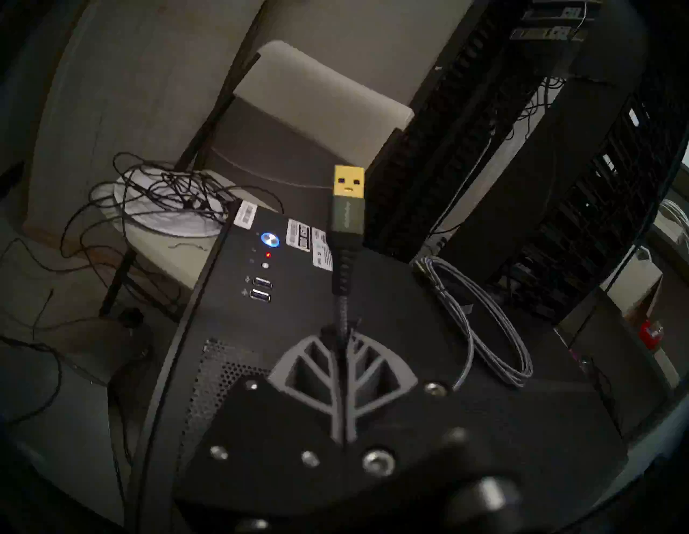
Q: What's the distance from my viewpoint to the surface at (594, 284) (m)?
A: Approximately 0.48 meters.
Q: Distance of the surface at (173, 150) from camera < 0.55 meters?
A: no
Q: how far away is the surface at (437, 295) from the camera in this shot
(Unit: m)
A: 0.31 meters, roughly.
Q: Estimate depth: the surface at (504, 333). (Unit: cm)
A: That's 34 centimeters.
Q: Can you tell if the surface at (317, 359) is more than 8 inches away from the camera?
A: no
